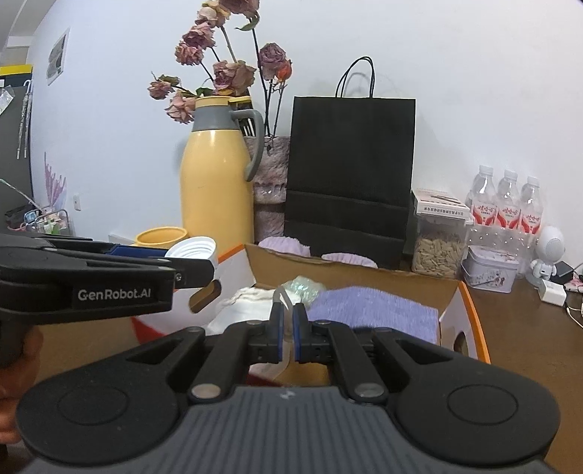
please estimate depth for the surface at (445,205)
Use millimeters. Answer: It's 418 millimeters away.
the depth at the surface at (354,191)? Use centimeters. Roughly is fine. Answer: Roughly 52 centimeters from the viewpoint.
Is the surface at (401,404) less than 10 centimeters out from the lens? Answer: yes
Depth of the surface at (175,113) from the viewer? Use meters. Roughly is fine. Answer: 0.49 meters, roughly.
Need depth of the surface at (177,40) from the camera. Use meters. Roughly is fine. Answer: I'd estimate 0.71 meters.
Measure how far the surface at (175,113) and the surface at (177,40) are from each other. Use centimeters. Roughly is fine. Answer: Around 49 centimeters, point to point.
